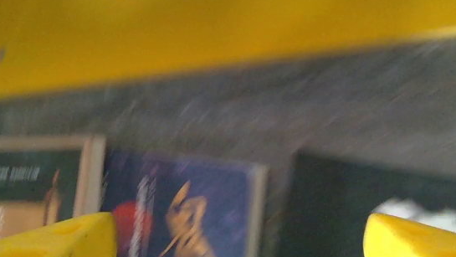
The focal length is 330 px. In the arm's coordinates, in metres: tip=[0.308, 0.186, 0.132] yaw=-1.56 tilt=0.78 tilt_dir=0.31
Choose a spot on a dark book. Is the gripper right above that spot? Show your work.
Dark book: pixel (335, 192)
Spot straight below the gripper: (289, 215)
Error right in the picture ≈ 0.026 m
Error up in the picture ≈ 0.013 m
Picture right, in the arm's axes = (cos(yaw), sin(yaw)) = (cos(-1.56), sin(-1.56)) = (0.011, -1.000)
Picture up, in the arm's axes = (-sin(yaw), cos(yaw)) = (1.000, 0.011)
Move = error right × picture right + error up × picture up = 0.026 × (0.011, -1.000) + 0.013 × (1.000, 0.011) = (0.013, -0.026) m
New position = tip + move = (0.308, 0.186) + (0.013, -0.026) = (0.321, 0.160) m
Length of the move = √(0.013² + (-0.026)²) = 0.029 m
Lined up (within 0.02 m)? 0.029 ≥ 0.02, so no
